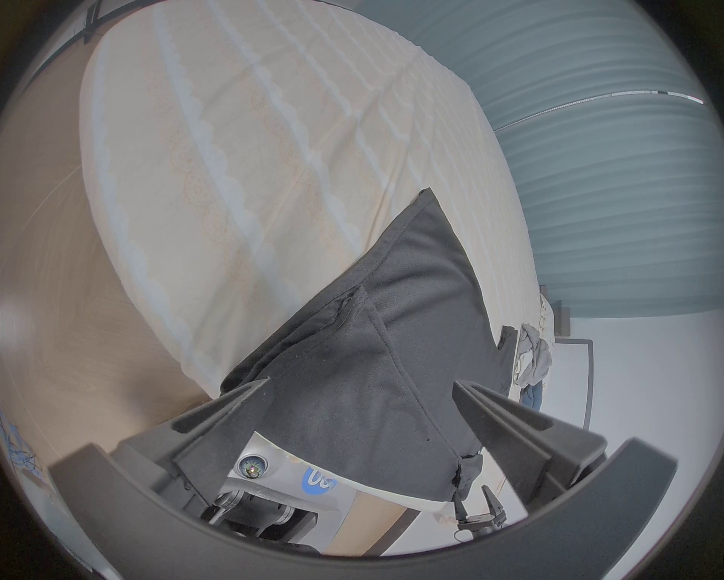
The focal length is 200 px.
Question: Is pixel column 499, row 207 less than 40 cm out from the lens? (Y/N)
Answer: N.

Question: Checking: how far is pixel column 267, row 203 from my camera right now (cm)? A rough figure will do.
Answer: ~13 cm.

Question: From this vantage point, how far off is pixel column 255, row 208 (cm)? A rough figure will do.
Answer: ~12 cm.

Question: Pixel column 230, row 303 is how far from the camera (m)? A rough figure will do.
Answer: ~0.11 m.

